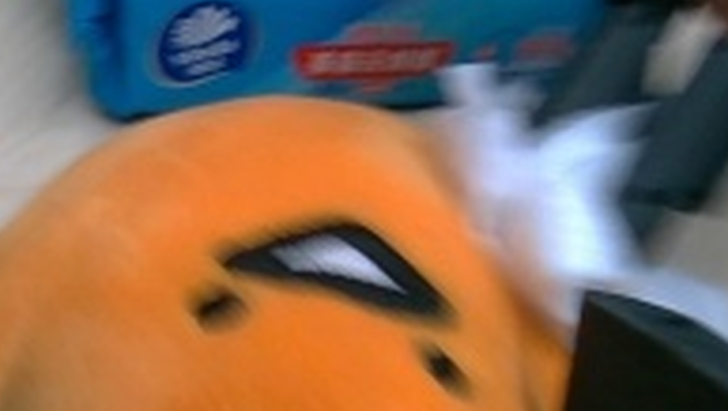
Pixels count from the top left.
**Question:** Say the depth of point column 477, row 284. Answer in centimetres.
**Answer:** 11.5

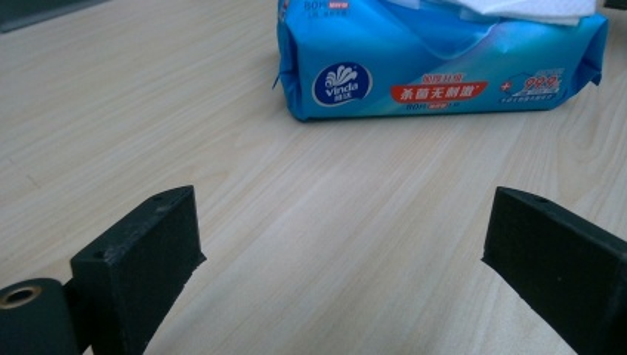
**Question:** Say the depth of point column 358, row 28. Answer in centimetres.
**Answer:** 19.0

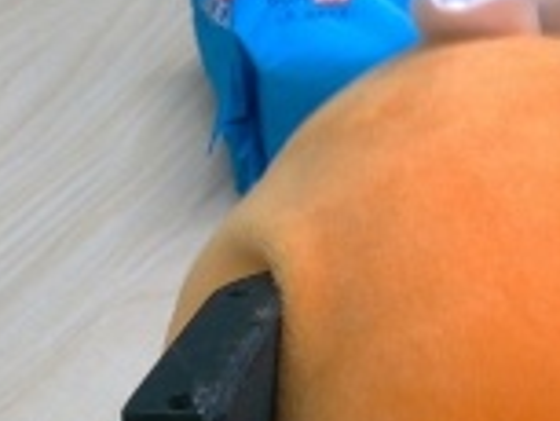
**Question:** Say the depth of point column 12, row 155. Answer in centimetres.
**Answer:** 31.8

